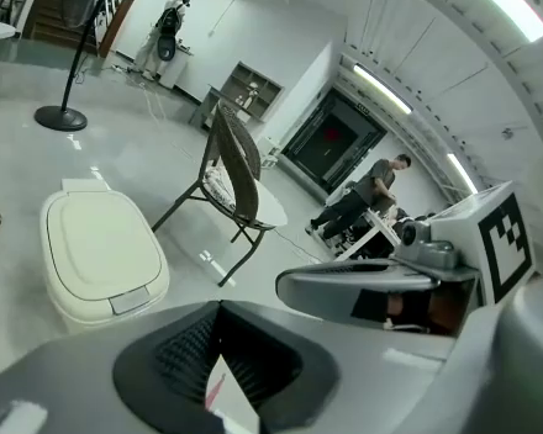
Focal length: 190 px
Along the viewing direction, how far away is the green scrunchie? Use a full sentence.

I don't see the green scrunchie anywhere in the frame.

Find the bin and give the pixel.

x=101, y=255

How far off is point x=89, y=65 from whoever took this picture? Tell me briefly.

98.9 cm.

Compared with point x=180, y=132, is point x=128, y=259 farther from the camera? (Y/N)

N

Who's farther from the camera here, point x=238, y=56 or the chair? Tell me briefly.

Point x=238, y=56 is more distant.

